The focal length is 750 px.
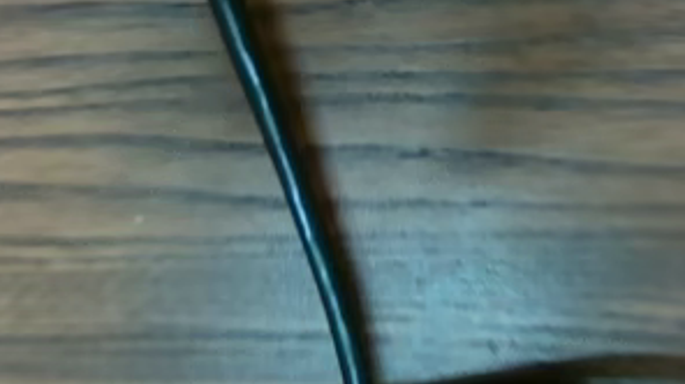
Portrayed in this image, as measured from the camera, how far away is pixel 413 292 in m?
0.133

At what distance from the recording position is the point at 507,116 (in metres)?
0.116

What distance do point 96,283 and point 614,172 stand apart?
0.093m

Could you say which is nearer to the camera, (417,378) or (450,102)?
(450,102)

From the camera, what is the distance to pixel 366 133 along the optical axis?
0.391 ft

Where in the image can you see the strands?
(281, 139)

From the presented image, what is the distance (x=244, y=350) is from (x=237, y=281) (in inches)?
0.64

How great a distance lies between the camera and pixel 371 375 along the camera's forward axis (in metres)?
0.142

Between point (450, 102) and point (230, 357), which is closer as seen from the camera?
point (450, 102)

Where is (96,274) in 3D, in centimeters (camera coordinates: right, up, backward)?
(-4.5, -1.5, -13.7)

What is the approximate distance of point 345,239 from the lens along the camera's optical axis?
0.422 ft

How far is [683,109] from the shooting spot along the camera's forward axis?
0.113 meters

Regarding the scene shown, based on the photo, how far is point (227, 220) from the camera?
12.9 cm

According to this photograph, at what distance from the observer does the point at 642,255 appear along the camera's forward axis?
0.410 feet

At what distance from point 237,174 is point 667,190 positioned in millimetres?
69

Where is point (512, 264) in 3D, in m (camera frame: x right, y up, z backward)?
(0.029, -0.013, -0.128)
